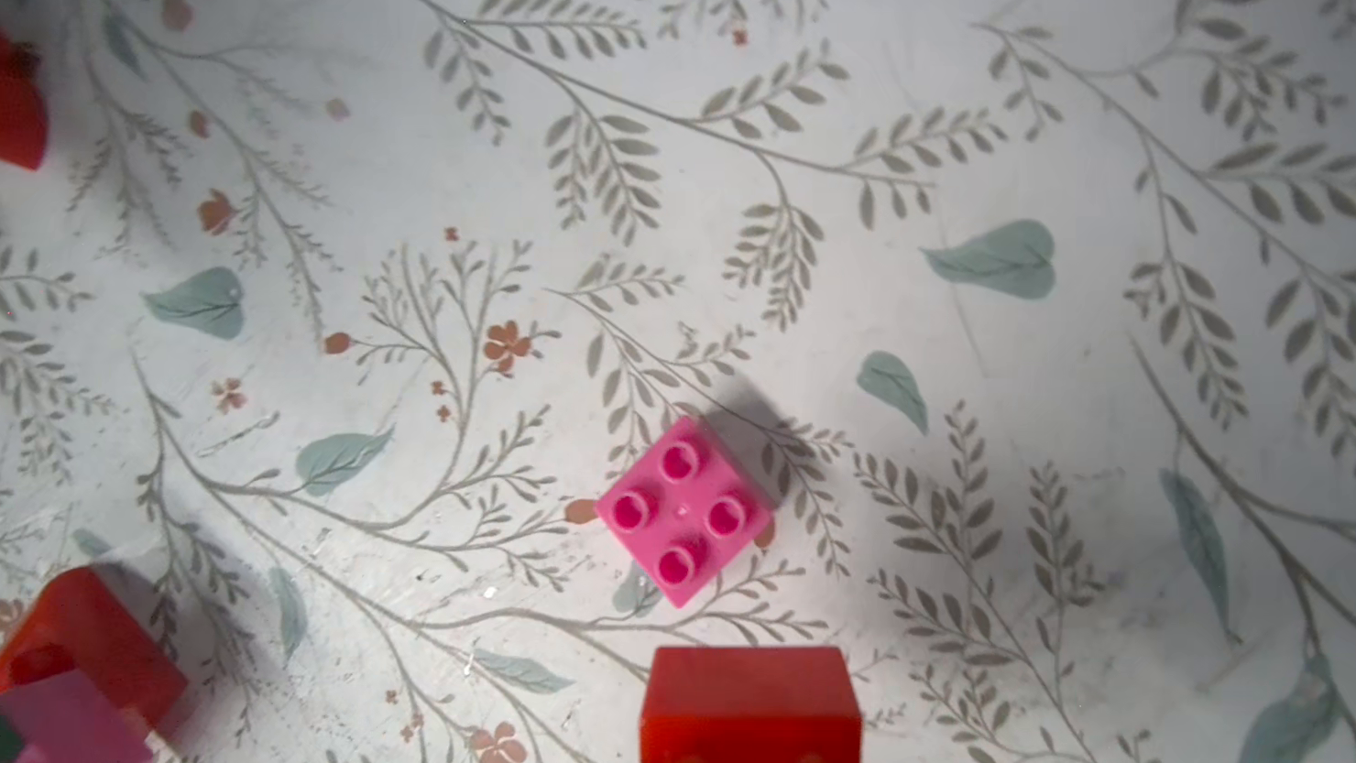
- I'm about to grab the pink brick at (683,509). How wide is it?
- The width across the pink brick at (683,509) works out to 3.2 cm.
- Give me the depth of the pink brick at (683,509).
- From the viewpoint of this photo, the pink brick at (683,509) is 14.6 cm away.
